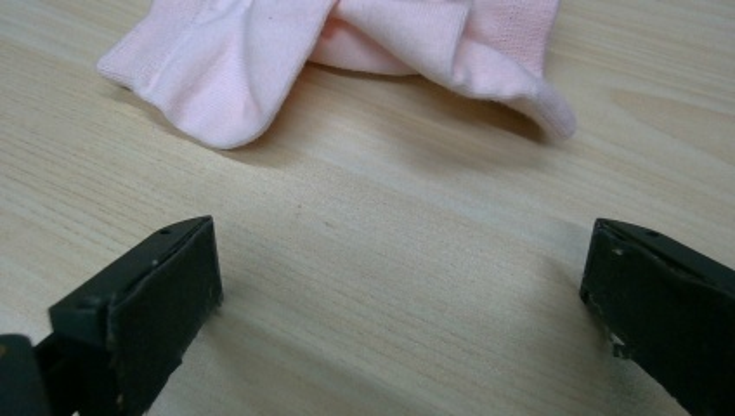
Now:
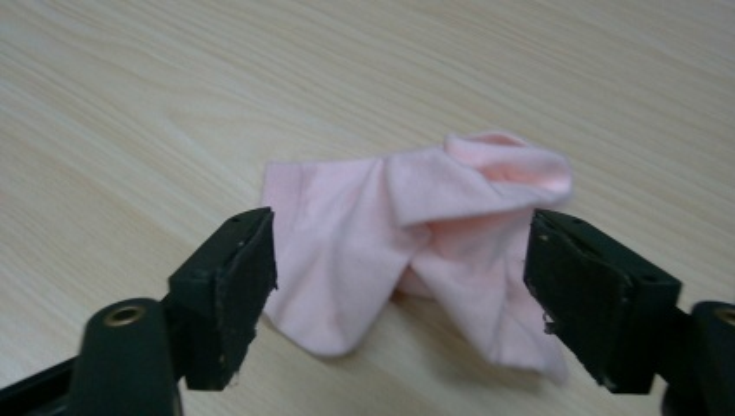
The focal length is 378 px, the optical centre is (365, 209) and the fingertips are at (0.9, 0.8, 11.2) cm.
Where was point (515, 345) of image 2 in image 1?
[491, 71]
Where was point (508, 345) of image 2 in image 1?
[480, 72]
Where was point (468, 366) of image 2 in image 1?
[441, 146]
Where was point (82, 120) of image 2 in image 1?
out of view
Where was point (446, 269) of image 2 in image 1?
[391, 3]
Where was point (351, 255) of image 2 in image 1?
[261, 14]
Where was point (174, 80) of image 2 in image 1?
out of view
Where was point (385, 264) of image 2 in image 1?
[305, 11]
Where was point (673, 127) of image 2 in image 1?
out of view
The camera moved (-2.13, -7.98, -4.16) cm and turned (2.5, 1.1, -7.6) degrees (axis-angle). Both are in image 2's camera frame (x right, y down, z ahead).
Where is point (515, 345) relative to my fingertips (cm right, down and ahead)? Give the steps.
Match in image 1: (491, 71)
Lens distortion: small
Without the rotation = (491, 71) rotated by (-2.5, -1.1, 7.6) degrees = (497, 107)
Disparity in y = 107 - 345 = -238 px
Pixels from centre = 107 - 209 = -102 px
Depth = (focal length · move down - pixels from centre · move ahead) / disparity = (378 · (-7.98) - (-102) · (-4.16)) / (-238) = (-3016.44 - 424.32) / (-238) = -3440.76 / (-238) = 14.5 cm
Right of the camera = (x - centre x) · depth / focal length = (515 - 365) · 14.5 / 378 = 5.8 cm
Down from the camera = (y - centre y) · depth / focal length = (345 - 209) · 14.5 / 378 = 5.2 cm
Offset = (right, down, depth) - fingertips = (5.8, 5.2, 14.5) - (0.9, 0.8, 11.2) = (4.9, 4.4, 3.3) cm
Between the fingers? no
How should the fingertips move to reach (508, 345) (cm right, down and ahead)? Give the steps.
Match in image 1: (480, 72)
Lens distortion: small
Without the rotation = (480, 72) rotated by (-2.5, -1.1, 7.6) degrees = (486, 107)
Disparity in y = 107 - 345 = -238 px
Pixels from centre = 107 - 209 = -102 px
Depth = (focal length · move down - pixels from centre · move ahead) / disparity = (378 · (-7.98) - (-102) · (-4.16)) / (-238) = (-3016.44 - 424.32) / (-238) = -3440.76 / (-238) = 14.5 cm
Right of the camera = (x - centre x) · depth / focal length = (508 - 365) · 14.5 / 378 = 5.5 cm
Down from the camera = (y - centre y) · depth / focal length = (345 - 209) · 14.5 / 378 = 5.2 cm
Offset = (right, down, depth) - fingertips = (5.5, 5.2, 14.5) - (0.9, 0.8, 11.2) = (4.6, 4.4, 3.3) cm
Between the fingers? no
